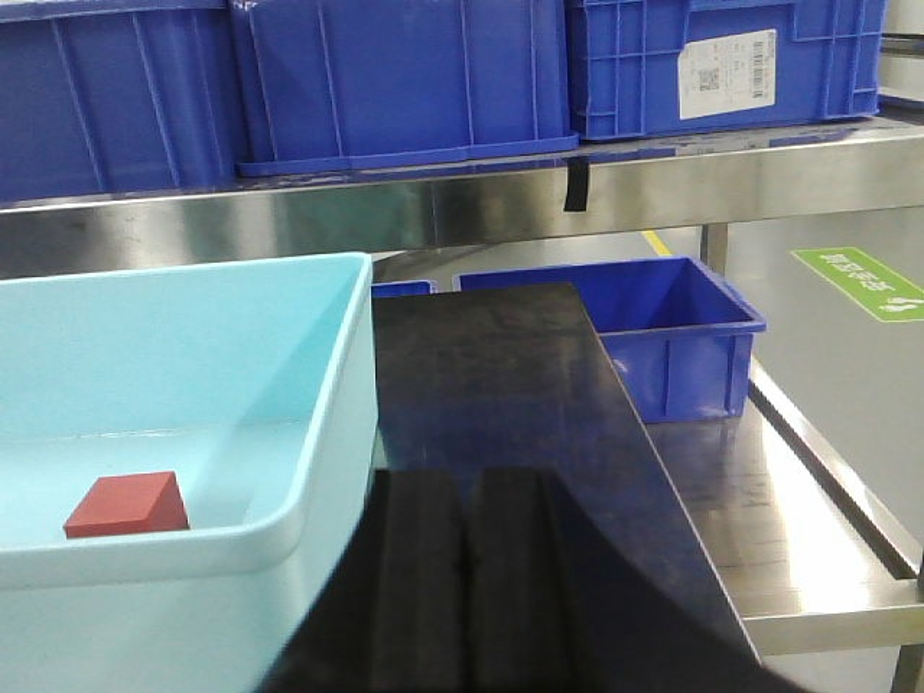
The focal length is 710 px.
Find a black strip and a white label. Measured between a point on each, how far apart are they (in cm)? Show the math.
Black strip: pixel (576, 186), depth: about 56.8 cm
White label: pixel (729, 74), depth: about 73.3 cm
Gap in the image plane: about 23.3 cm
Depth gap = 73.3 - 56.8 = 16.5 cm
Total distance = sqrt(gap in the image plane^2 + depth gap^2) = sqrt(23.3^2 + 16.5^2) = 28.6 cm
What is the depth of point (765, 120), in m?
0.750
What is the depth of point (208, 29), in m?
0.645
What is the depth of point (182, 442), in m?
0.416
